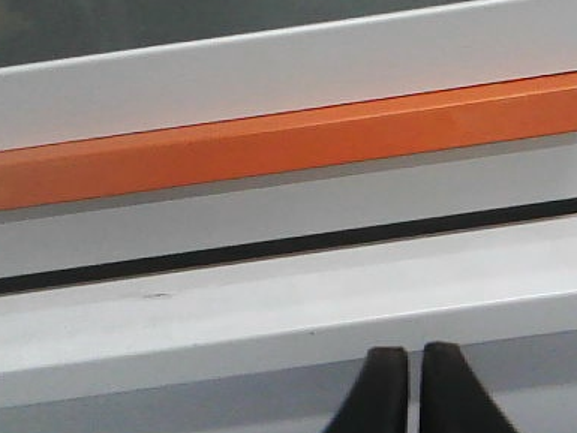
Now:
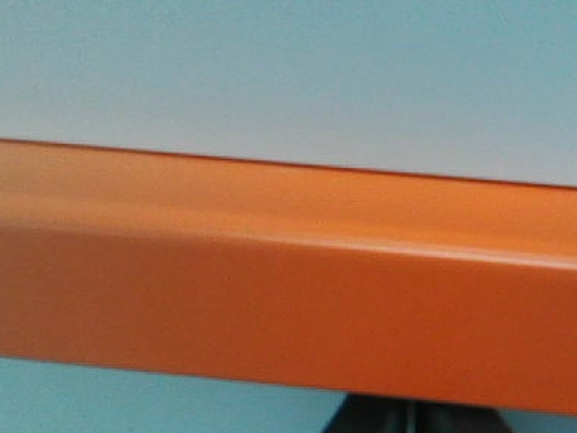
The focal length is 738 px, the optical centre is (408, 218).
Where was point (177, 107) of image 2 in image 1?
[233, 90]
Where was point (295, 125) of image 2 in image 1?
[273, 88]
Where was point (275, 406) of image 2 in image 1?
[284, 205]
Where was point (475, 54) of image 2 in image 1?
[326, 53]
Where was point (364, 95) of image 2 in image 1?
[294, 73]
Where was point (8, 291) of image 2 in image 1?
[198, 153]
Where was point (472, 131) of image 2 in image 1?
[332, 78]
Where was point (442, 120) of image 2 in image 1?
[321, 77]
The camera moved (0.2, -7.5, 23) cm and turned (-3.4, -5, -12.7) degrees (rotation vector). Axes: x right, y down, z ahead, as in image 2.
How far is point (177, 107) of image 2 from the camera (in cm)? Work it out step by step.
Same point in image 1: (233, 90)
Lens distortion: small
Corrected for the turn = (233, 90) rotated by (3.4, 5, 12.7) degrees = (334, 19)
Parallax in x = 334 - 177 = 157 px
Pixels from centre = 334 - 408 = -74 px
Depth = (focal length × move right - pixels from centre × move ahead) / parallax = (738 × 0.2 - (-74) × 23) / 157 = (147.6 - (-1702)) / 157 = 1849.6 / 157 = 11.8 cm
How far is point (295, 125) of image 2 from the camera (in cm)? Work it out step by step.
Same point in image 1: (273, 88)
Lens distortion: small
Corrected for the turn = (273, 88) rotated by (3.4, 5, 12.7) degrees = (373, 25)
Parallax in y = 25 - 125 = -100 px
Pixels from centre = 25 - 218 = -193 px
Depth = (focal length × move down - pixels from centre × move ahead) / parallax = (738 × (-7.5) - (-193) × 23) / (-100) = (-5535 - (-4439)) / (-100) = -1096 / (-100) = 11.0 cm
